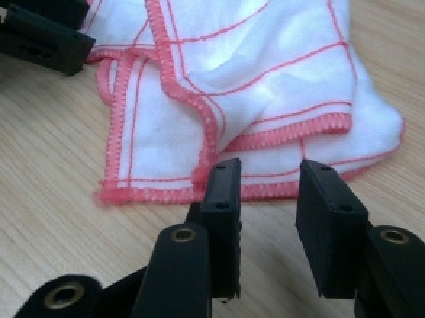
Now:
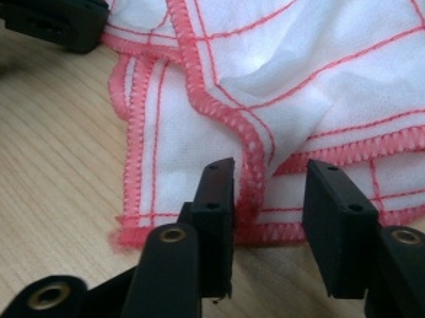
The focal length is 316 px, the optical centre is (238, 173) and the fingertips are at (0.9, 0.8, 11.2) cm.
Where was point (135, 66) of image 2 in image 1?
[118, 62]
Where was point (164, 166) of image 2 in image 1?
[140, 141]
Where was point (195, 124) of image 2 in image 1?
[166, 109]
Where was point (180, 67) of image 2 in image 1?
[156, 63]
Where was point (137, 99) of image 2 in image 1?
[119, 87]
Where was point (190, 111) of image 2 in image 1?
[163, 98]
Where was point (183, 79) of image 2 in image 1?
[158, 73]
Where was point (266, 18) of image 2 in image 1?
[226, 29]
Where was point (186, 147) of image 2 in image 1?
[158, 127]
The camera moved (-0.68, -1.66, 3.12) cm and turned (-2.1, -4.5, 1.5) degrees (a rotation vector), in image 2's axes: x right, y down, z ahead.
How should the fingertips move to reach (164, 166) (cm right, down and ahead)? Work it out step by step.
Same point in image 1: (140, 141)
Lens distortion: small
Without the rotation = (140, 141) rotated by (2.1, 4.5, -1.5) degrees = (165, 132)
Disparity in y = 132 - 166 = -34 px
Pixels from centre = 132 - 173 = -41 px
Depth = (focal length · move down - pixels from centre · move ahead) / disparity = (316 · (-1.66) - (-41) · 3.12) / (-34) = (-524.56 - (-127.92)) / (-34) = -396.64 / (-34) = 11.7 cm
Right of the camera = (x - centre x) · depth / focal length = (164 - 238) · 11.7 / 316 = -2.7 cm
Down from the camera = (y - centre y) · depth / focal length = (166 - 173) · 11.7 / 316 = -0.3 cm
From the fingertips = (right, down, depth) - fingertips = (-2.7, -0.3, 11.7) - (0.9, 0.8, 11.2) = (-3.6, -1.1, 0.5) cm
If I closed now, would that point be between the fingertips? maybe
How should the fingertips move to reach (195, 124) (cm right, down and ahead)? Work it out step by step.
Same point in image 1: (166, 109)
Lens distortion: small
Without the rotation = (166, 109) rotated by (2.1, 4.5, -1.5) degrees = (189, 99)
Disparity in y = 99 - 124 = -25 px
Pixels from centre = 99 - 173 = -74 px
Depth = (focal length · move down - pixels from centre · move ahead) / disparity = (316 · (-1.66) - (-74) · 3.12) / (-25) = (-524.56 - (-230.88)) / (-25) = -293.68 / (-25) = 11.7 cm
Right of the camera = (x - centre x) · depth / focal length = (195 - 238) · 11.7 / 316 = -1.6 cm
Down from the camera = (y - centre y) · depth / focal length = (124 - 173) · 11.7 / 316 = -1.8 cm
From the fingertips = (right, down, depth) - fingertips = (-1.6, -1.8, 11.7) - (0.9, 0.8, 11.2) = (-2.5, -2.6, 0.5) cm
If I closed now, would that point be between the fingertips? no
